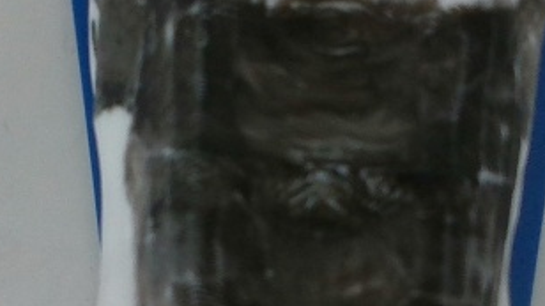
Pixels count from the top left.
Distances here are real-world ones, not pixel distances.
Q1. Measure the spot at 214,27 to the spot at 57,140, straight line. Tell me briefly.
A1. Straight line: 3.3 inches.

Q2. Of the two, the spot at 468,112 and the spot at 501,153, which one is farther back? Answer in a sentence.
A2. The more distant is the spot at 501,153.

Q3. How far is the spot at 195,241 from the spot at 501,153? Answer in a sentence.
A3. It comes to 3.2 inches.

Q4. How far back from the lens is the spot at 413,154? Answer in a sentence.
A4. The spot at 413,154 sits about 3.2 inches away.

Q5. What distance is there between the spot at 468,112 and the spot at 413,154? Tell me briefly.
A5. approx 0.3 inches

